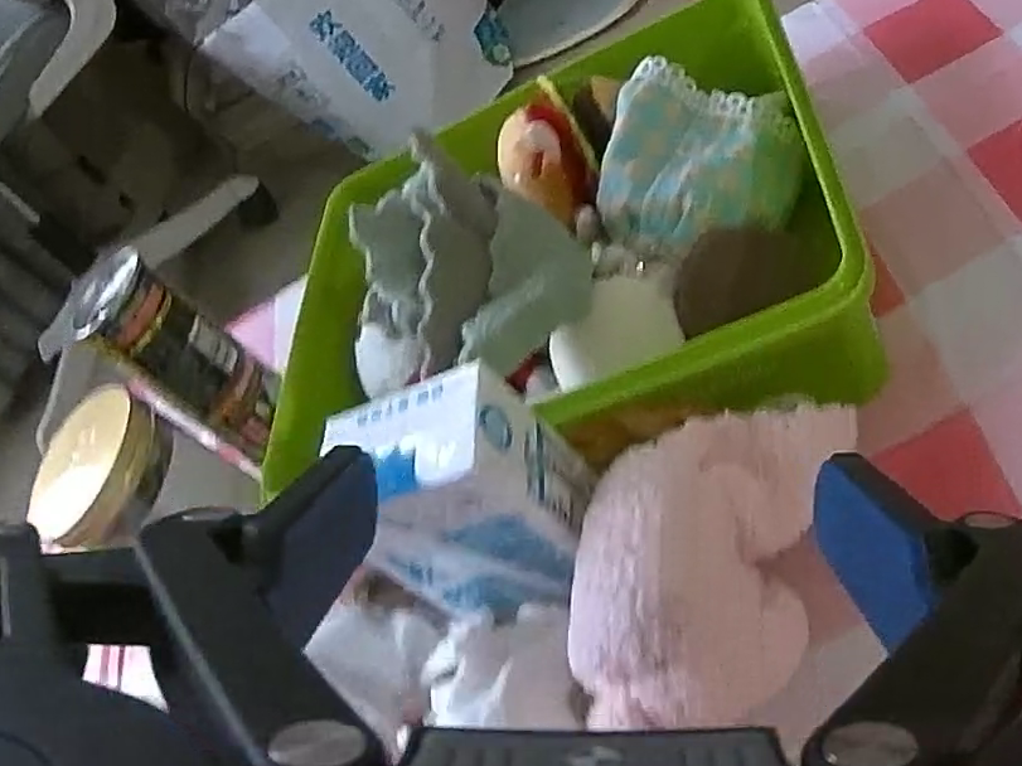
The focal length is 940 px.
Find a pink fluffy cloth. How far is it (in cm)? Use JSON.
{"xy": [684, 561], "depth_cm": 24.8}
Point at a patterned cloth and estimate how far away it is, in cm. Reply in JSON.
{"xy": [697, 158], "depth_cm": 36.7}
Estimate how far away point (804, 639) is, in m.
0.25
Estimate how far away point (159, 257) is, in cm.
134.5
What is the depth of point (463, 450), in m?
0.26
